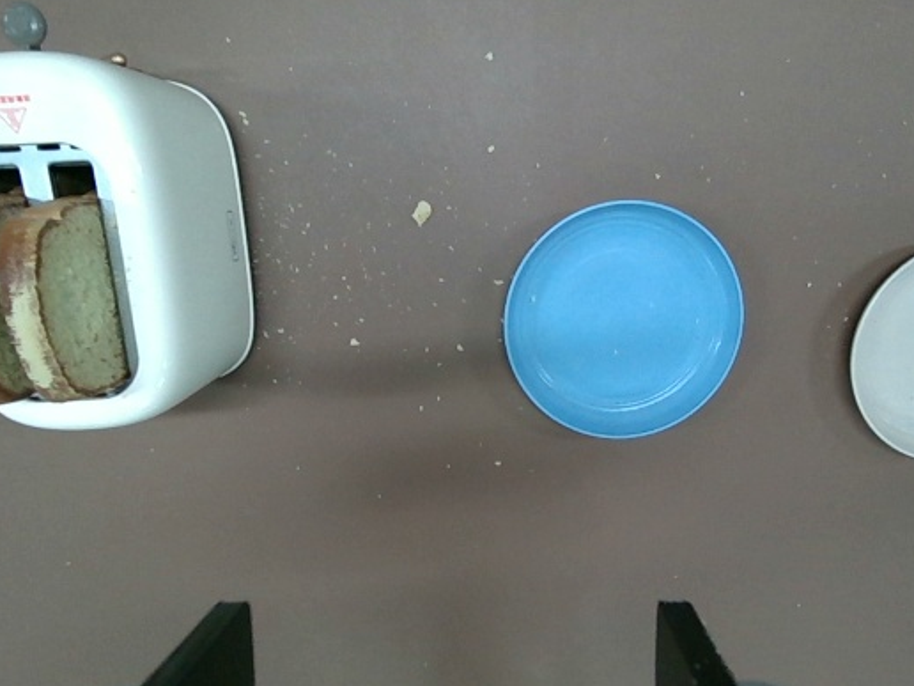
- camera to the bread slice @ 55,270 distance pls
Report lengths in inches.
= 13.8
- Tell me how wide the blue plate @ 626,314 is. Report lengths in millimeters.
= 199
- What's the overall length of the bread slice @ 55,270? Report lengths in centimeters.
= 10.3
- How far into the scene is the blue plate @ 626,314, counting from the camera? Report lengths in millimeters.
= 584
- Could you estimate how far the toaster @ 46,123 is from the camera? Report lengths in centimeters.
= 38.3
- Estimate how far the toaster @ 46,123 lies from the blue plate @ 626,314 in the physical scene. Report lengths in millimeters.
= 425
